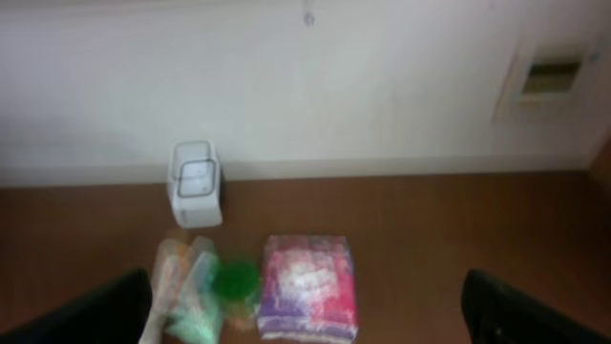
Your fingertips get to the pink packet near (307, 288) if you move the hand 0.005 m right, 0.250 m down and 0.246 m forward.
